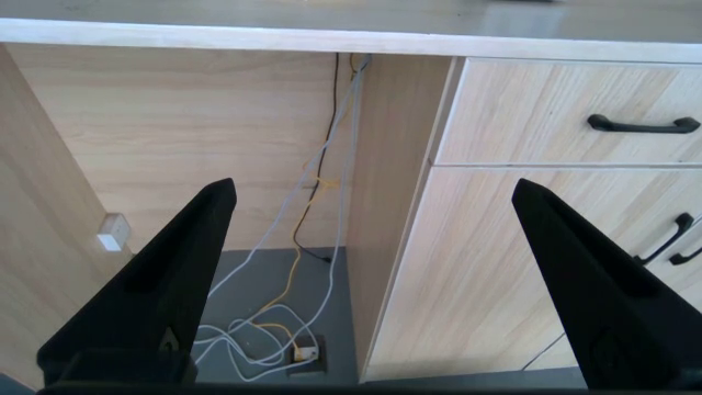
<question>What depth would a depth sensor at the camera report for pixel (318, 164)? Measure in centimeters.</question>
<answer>102.6 cm.</answer>
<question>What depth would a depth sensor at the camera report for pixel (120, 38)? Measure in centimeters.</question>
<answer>28.1 cm.</answer>
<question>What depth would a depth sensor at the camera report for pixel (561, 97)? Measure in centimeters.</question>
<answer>36.9 cm.</answer>
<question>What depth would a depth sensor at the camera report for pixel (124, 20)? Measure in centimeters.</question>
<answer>28.0 cm.</answer>
